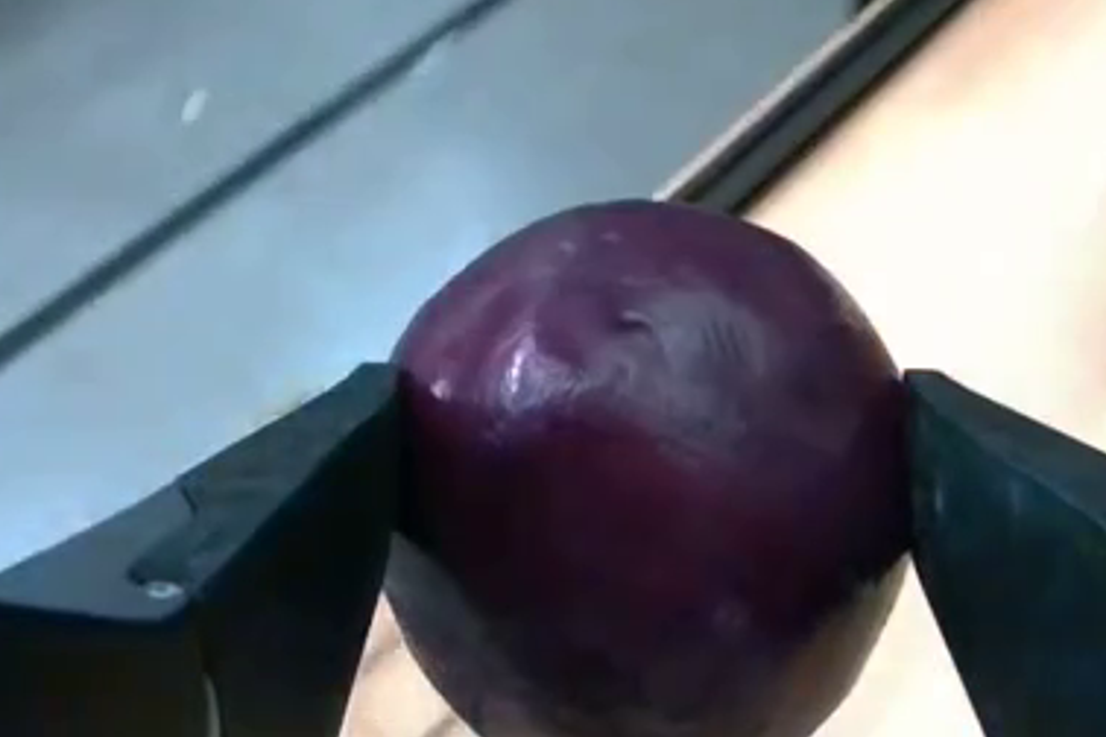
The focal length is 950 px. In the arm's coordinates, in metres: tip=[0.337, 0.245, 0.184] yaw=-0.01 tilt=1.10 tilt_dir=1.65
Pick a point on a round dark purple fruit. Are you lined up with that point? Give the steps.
Round dark purple fruit: at (648, 457)
Going straight down, the gripper lands at: (654, 416)
Gap right in the picture: about 0.000 m
Gap up in the picture: about -0.015 m
Picture right, in the arm's axes = (cos(yaw), sin(yaw)) = (cos(-0.01), sin(-0.01)) = (1.000, -0.010)
Picture up, in the arm's axes = (-sin(yaw), cos(yaw)) = (0.010, 1.000)
Move = gap right * picture right + gap up * picture up = 0.000 * (1.000, -0.010) + (-0.015) * (0.010, 1.000) = (0.000, -0.015) m
Goal = tip + move = (0.337, 0.245) + (0.000, -0.015) = (0.337, 0.230) m
Distance to move = sqrt(0.000^2 + (-0.015)^2) = 0.015 m
Lined up (within 0.02 m)? 0.015 < 0.02, so yes
